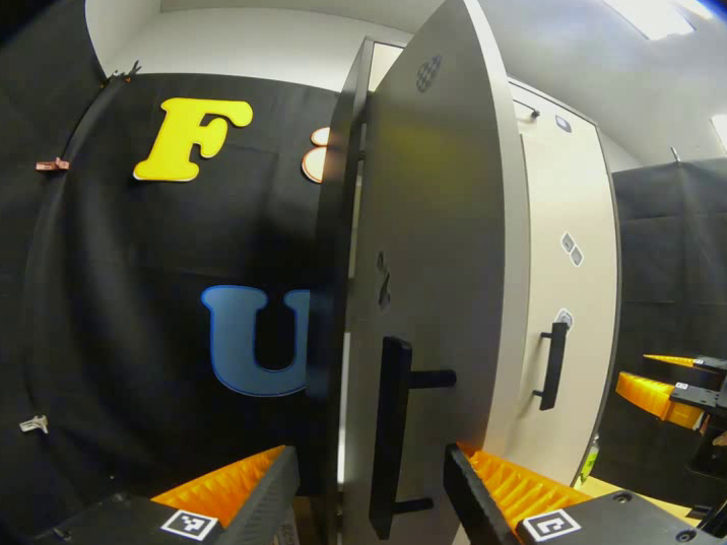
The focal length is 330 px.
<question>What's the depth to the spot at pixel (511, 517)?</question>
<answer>It's 6.5 cm away.</answer>
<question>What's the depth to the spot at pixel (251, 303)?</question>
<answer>It's 80.5 cm away.</answer>
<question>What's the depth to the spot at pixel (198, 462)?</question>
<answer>It's 67.0 cm away.</answer>
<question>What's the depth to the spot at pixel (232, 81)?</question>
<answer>It's 79.9 cm away.</answer>
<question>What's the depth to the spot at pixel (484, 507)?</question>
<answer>It's 7.3 cm away.</answer>
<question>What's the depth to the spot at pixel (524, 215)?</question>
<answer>It's 13.6 cm away.</answer>
